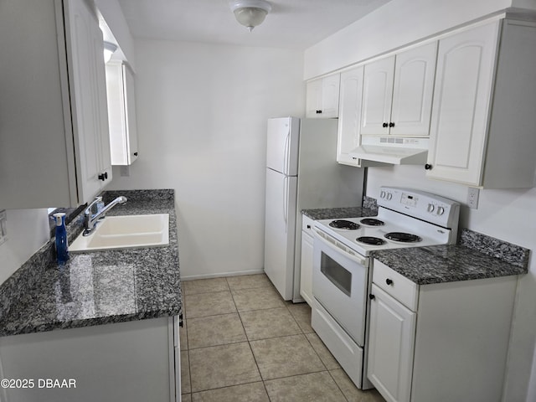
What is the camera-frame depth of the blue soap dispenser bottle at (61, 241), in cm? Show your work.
Edges: (59, 212), (62, 264)
Real size parallel to the image plane: about 27.4 cm
Size in the image = sqrt((62 - 59)^2 + (264 - 212)^2) = 52 px
Focal length: about 370 px
Depth = focal length * real size / size in the image = 370 * 27.4 / 52 = 195.0 cm
